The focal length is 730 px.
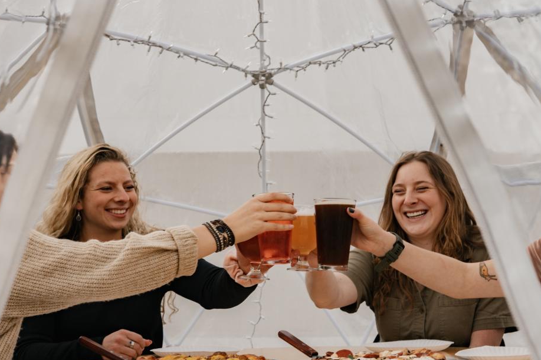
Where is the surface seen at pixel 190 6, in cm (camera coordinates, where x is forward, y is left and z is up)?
(565, 61, 133)

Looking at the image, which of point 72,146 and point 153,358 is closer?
point 153,358

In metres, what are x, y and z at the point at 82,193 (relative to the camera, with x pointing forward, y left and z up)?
(3.75, 0.97, -0.07)

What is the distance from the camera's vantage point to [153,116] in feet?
19.1

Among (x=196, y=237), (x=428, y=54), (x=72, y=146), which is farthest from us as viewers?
(x=72, y=146)

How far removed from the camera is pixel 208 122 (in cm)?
600

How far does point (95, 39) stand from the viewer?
121cm

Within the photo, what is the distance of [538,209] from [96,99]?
184 inches

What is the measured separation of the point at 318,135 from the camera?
6019 mm

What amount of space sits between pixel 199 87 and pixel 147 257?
3.97 m

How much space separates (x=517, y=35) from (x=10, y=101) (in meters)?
0.94

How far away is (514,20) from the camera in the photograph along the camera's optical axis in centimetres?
137

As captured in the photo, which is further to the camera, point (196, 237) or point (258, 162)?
point (258, 162)

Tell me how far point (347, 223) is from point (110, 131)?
3646mm

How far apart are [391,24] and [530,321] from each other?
54 centimetres

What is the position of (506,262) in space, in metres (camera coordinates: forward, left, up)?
(1.19, -0.38, -0.13)

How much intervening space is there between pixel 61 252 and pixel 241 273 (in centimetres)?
115

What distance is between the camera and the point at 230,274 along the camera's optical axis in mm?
3245

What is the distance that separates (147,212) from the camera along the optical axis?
6.06 m

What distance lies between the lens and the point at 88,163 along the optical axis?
3.81 metres

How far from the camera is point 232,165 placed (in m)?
6.07

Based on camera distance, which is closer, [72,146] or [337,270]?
[337,270]

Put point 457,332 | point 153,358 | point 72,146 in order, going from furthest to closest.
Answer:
point 72,146 > point 457,332 > point 153,358
